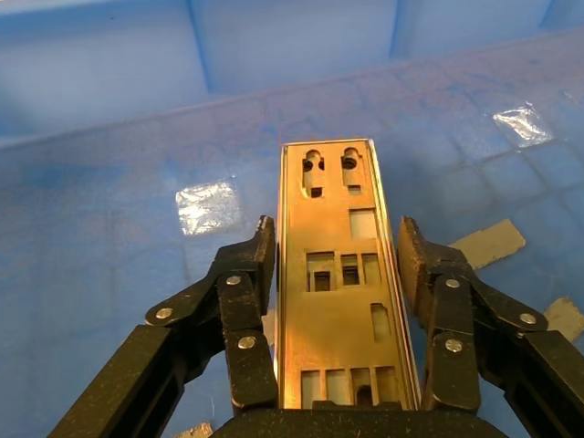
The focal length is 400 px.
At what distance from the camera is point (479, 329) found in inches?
4.23

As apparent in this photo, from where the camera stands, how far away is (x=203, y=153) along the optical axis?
230mm

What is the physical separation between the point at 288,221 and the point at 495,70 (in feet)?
0.678

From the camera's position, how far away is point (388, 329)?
13.5 cm

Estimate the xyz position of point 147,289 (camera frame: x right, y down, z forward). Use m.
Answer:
(-0.064, 0.032, 0.181)

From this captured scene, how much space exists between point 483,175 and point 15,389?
238mm

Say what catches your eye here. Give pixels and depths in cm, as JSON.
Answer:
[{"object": "top plate", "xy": [337, 273], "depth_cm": 15.0}]

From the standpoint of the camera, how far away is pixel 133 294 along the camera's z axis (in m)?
0.180

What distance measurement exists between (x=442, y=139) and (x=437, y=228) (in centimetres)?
6.6

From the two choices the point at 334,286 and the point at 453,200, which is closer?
the point at 334,286

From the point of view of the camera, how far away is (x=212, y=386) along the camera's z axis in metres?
0.158

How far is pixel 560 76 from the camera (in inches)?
10.37

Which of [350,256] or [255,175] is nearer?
[350,256]

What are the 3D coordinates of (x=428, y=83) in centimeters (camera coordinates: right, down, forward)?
(9.2, -9.2, 26.3)

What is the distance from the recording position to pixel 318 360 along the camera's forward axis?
0.429ft

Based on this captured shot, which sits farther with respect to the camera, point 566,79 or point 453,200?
point 566,79

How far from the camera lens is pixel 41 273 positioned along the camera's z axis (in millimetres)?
189

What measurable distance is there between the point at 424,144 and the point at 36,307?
21.3 centimetres
